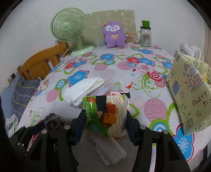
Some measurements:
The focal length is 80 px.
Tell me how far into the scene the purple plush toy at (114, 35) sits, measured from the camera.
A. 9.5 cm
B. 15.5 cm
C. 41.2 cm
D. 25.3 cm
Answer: C
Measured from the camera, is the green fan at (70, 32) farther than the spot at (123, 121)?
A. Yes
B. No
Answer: A
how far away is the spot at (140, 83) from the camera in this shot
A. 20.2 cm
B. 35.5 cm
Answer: A
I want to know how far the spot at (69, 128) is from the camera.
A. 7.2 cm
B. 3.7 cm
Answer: A
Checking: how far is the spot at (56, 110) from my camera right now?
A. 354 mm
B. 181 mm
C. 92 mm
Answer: B
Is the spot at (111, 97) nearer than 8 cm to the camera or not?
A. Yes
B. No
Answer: B
